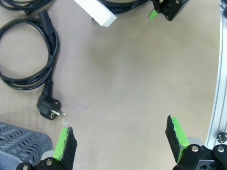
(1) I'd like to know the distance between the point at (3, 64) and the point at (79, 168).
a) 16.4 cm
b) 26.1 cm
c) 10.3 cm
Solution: b
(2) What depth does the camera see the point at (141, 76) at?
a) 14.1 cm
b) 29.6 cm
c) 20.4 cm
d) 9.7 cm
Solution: b
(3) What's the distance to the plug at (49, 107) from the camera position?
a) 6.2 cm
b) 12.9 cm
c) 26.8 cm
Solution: c
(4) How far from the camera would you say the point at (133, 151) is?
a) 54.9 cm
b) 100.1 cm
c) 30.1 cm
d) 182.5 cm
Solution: c
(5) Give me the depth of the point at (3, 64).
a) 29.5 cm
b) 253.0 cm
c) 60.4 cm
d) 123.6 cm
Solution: a
